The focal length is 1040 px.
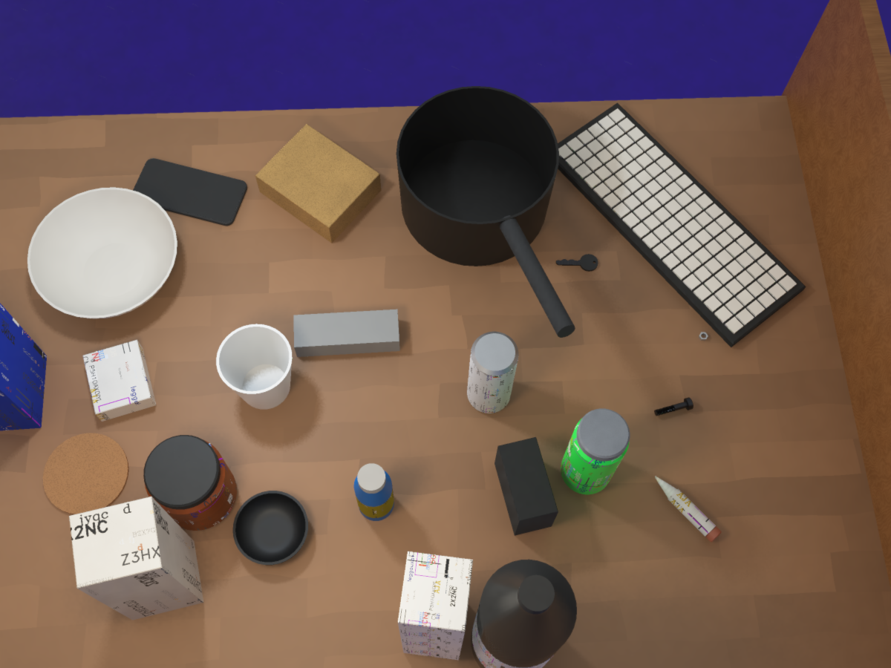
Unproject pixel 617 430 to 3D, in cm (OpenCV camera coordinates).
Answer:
(18.2, 10.3, 110.6)

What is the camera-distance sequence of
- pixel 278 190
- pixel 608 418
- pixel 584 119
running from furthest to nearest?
pixel 584 119
pixel 278 190
pixel 608 418

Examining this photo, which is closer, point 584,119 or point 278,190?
point 278,190

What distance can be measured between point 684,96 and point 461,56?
0.522m

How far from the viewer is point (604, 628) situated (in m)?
1.167

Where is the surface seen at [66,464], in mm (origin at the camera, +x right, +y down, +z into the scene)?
(-446, 153, 1229)

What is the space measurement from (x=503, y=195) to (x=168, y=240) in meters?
0.437

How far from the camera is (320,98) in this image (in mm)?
2381

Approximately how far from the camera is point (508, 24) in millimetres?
2473

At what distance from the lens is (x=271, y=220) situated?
136.9cm

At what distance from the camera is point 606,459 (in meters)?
1.101

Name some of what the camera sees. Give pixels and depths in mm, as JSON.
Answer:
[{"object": "key", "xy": [583, 262], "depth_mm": 1347}, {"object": "phone", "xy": [191, 191], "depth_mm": 1376}]

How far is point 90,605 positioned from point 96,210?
0.494 metres

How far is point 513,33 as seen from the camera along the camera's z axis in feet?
8.081

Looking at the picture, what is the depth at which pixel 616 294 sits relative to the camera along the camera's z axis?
4.374 feet

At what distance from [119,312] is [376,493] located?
0.394m

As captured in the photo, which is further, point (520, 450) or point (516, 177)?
point (516, 177)

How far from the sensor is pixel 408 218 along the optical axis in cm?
133.2
